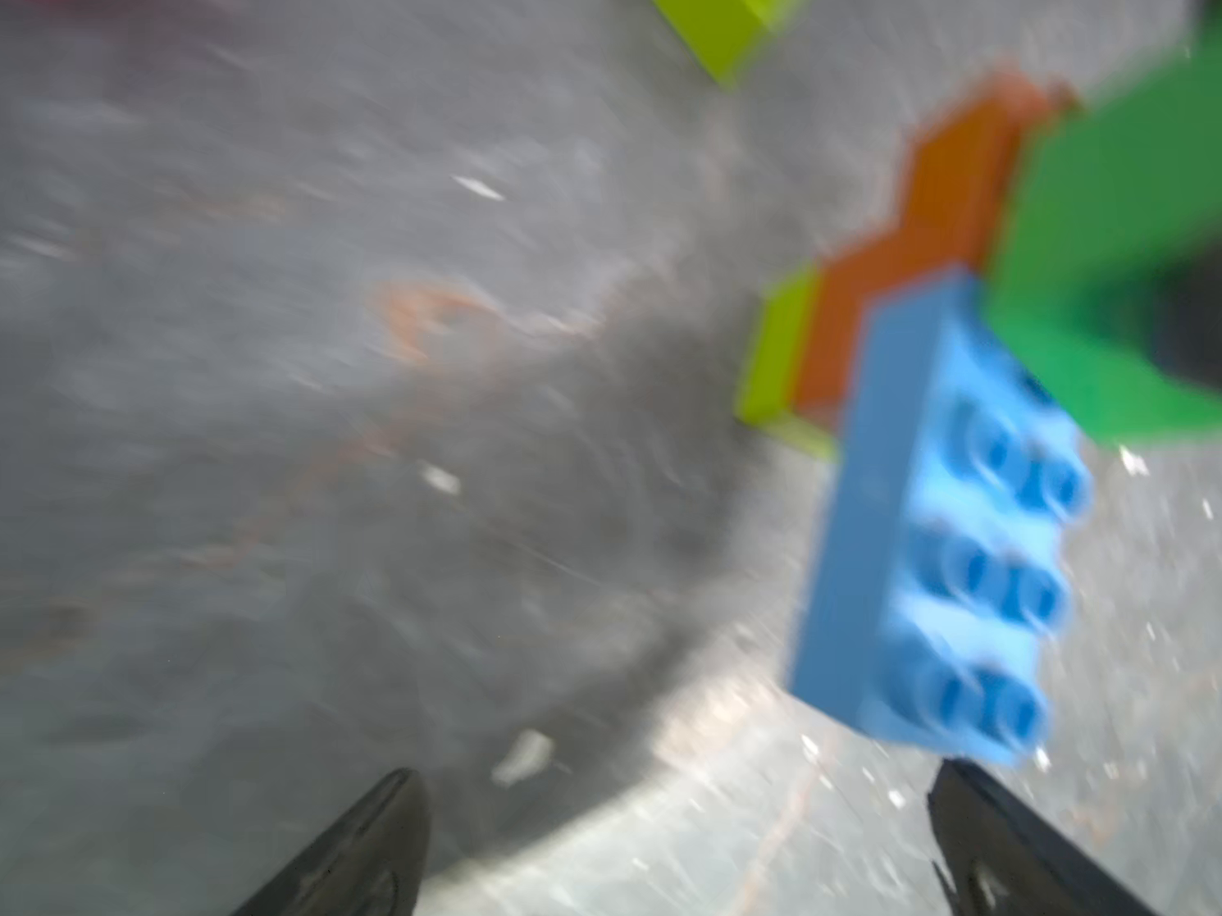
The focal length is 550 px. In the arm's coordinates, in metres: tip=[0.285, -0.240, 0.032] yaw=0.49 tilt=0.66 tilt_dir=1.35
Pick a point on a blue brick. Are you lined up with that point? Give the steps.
Blue brick: at (941, 537)
Spot straight below the gripper: (619, 738)
Offset right in the picture ≈ 0.024 m
Offset up in the picture ≈ 0.044 m
Picture right, in the arm's axes = (cos(yaw), sin(yaw)) = (cos(0.49), sin(0.49)) = (0.882, 0.471)
Picture up, in the arm's axes = (-sin(yaw), cos(yaw)) = (-0.471, 0.882)
Move = offset right × picture right + offset up × picture up = 0.024 × (0.882, 0.471) + 0.044 × (-0.471, 0.882) = (0.000, 0.050) m
Target = tip + move = (0.285, -0.240) + (0.000, 0.050) = (0.285, -0.190) m
Distance to move = √(0.000² + 0.050²) = 0.050 m
Lined up (within 0.02 m)? 0.050 ≥ 0.02, so no
